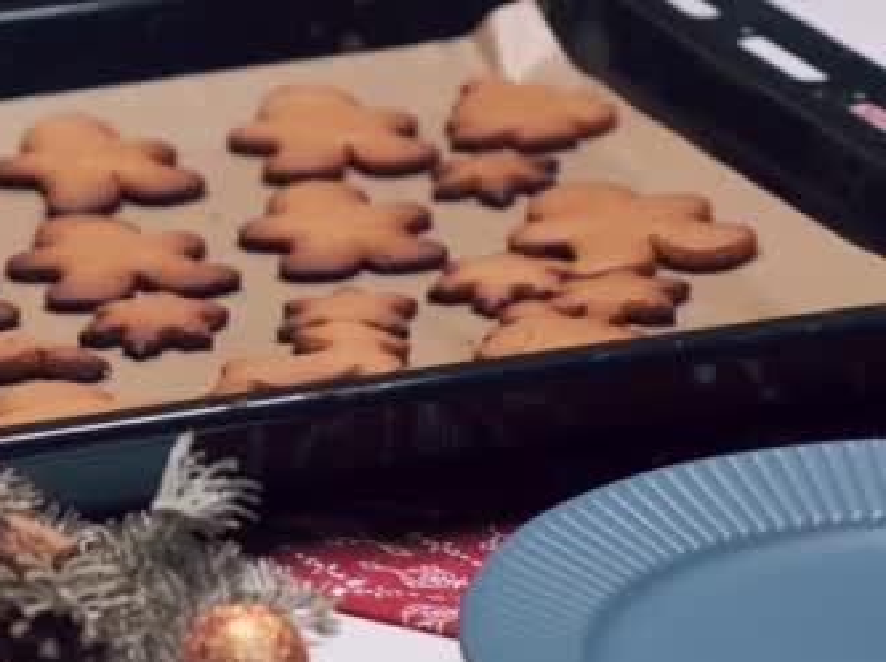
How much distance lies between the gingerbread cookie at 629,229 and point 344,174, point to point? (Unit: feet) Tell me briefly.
The distance is about 0.5ft.
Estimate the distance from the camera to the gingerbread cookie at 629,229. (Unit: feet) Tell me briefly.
Roughly 5.0ft.
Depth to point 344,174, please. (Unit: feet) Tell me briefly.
About 5.4ft.
